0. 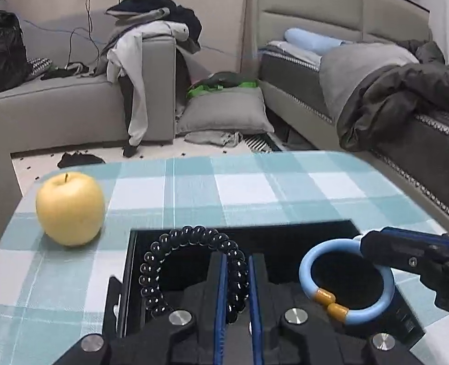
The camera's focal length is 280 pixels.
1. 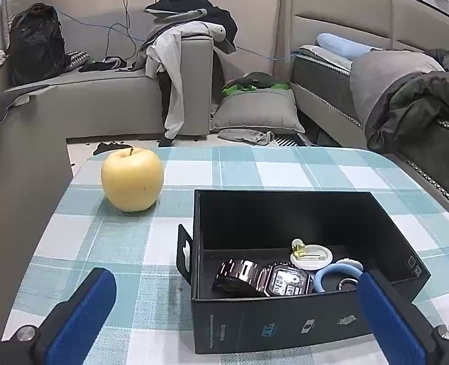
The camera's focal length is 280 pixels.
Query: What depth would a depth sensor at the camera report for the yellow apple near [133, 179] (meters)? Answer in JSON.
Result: {"answer_m": 0.292}
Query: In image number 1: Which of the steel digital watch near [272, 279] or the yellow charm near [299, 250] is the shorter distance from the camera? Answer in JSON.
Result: {"answer": "steel digital watch"}
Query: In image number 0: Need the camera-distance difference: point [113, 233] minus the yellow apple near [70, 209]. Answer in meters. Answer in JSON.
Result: {"answer_m": 0.057}
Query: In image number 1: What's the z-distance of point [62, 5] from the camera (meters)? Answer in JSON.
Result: {"answer_m": 1.449}
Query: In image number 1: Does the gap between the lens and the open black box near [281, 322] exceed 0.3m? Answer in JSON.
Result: {"answer": false}
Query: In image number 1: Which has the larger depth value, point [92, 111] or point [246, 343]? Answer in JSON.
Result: {"answer": "point [92, 111]"}
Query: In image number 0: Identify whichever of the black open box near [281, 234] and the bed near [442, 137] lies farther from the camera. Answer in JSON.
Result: {"answer": "bed"}
